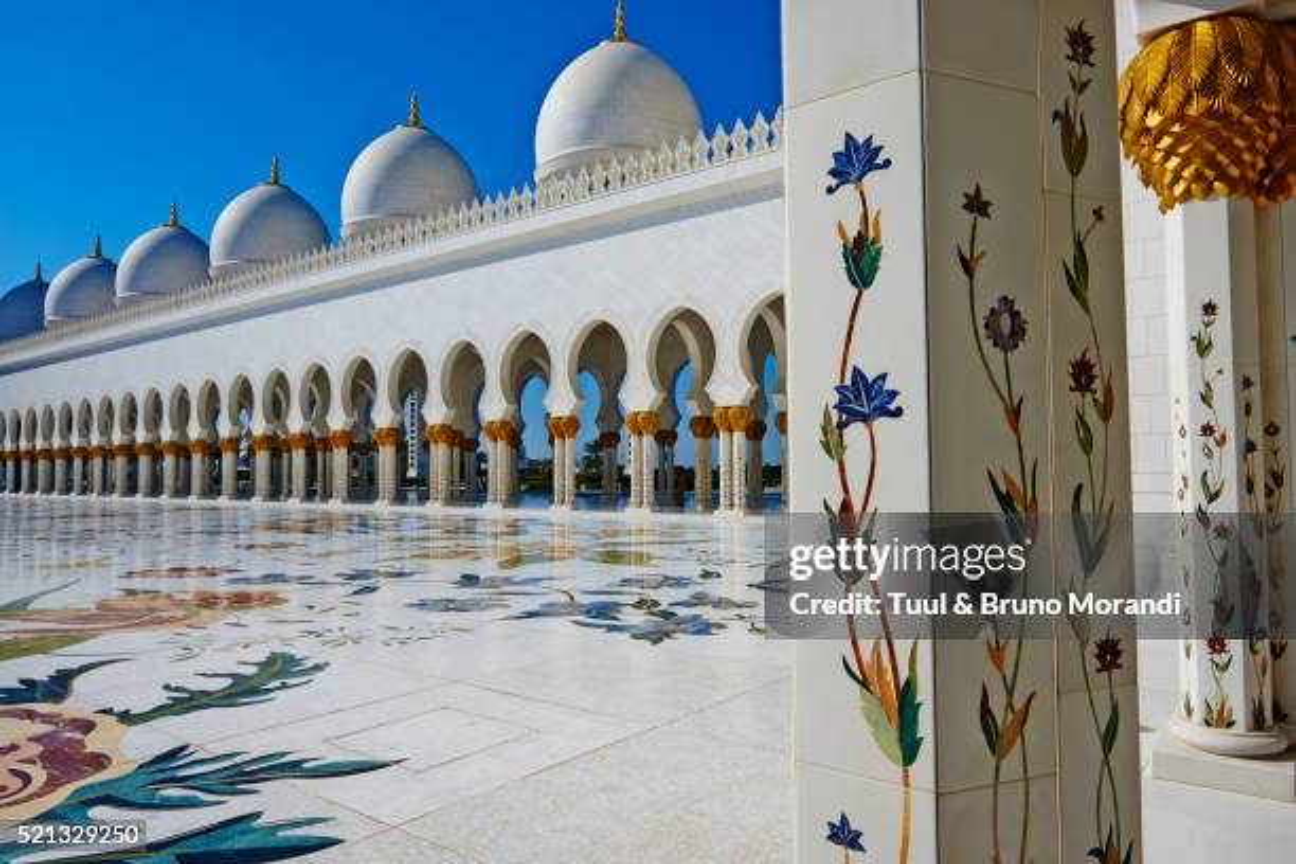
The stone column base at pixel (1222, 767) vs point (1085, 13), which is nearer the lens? point (1085, 13)
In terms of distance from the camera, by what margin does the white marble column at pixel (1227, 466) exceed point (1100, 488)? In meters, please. about 1.67m
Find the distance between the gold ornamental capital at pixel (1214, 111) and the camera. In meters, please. about 4.73m
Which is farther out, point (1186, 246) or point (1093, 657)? point (1186, 246)
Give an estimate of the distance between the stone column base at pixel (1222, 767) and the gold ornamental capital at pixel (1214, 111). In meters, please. about 2.67m
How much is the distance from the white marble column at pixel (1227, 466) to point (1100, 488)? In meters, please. about 2.05m
